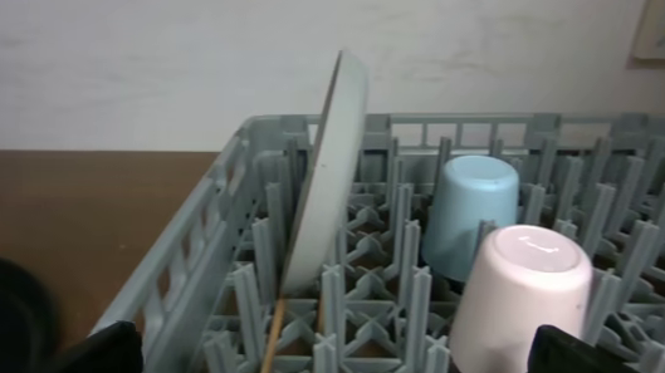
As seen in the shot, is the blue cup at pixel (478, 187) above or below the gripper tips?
above
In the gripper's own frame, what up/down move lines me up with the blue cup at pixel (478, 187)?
47 mm down
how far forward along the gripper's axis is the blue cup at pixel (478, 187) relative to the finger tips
approximately 201 mm
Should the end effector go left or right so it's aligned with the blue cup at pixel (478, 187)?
right
